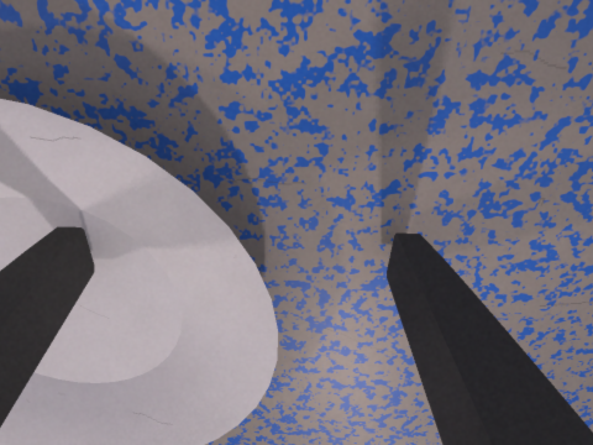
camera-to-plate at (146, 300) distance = 4.8 inches
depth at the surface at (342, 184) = 4.2 inches
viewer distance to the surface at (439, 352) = 3.1 inches
